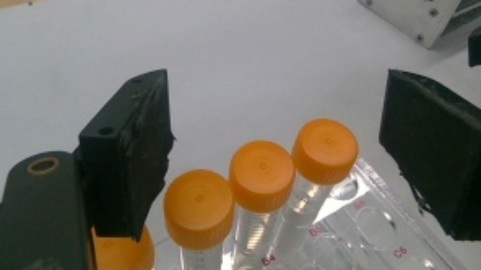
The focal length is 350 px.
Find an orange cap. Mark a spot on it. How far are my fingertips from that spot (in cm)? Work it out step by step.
Where the fingertips would meet: pixel (272, 109), depth ≈ 11.2 cm
Orange cap: pixel (199, 197), depth ≈ 10.0 cm
Ahead = object depth − fingertip depth = 10.0 − 11.2 = -1.2 cm
Right of the fingertips ≈ -2.2 cm
Down from the fingertips ≈ 2.4 cm
Total distance = √(ahead² + right² + down²) = √((-1.2)² + (-2.2)² + 2.4²) = 3.5 cm
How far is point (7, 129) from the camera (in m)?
0.254
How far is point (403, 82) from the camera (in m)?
0.094
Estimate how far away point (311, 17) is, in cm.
37.8
